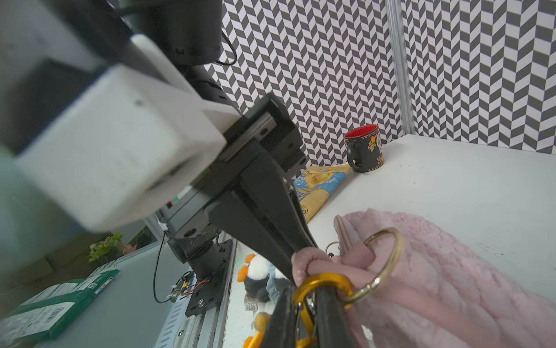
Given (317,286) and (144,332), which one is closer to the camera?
(317,286)

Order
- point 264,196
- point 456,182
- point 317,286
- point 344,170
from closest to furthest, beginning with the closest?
point 317,286 → point 264,196 → point 456,182 → point 344,170

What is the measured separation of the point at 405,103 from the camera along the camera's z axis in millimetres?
696

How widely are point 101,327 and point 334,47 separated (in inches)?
34.99

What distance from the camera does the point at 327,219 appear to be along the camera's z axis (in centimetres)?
43.9

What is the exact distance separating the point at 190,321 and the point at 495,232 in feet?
1.625

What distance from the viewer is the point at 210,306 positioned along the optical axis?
337mm

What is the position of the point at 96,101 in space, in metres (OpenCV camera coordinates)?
(-0.040, -0.015, 0.040)

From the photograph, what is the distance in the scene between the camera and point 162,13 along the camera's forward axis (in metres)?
0.106

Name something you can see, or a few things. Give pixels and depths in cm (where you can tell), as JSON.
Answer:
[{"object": "gold carabiner", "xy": [325, 283], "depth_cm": 8.7}, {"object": "pale-pink quilted bag", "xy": [451, 271]}]

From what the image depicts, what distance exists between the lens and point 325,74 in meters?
0.639

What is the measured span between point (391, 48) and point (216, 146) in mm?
807

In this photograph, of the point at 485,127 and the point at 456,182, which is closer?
the point at 456,182

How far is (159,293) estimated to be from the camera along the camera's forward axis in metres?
0.427

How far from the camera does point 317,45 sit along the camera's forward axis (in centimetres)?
60.5

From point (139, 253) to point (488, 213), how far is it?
89.9 centimetres

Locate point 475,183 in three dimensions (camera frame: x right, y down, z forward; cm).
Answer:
(36.7, 0.6, 37.8)

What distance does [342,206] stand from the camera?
462 mm
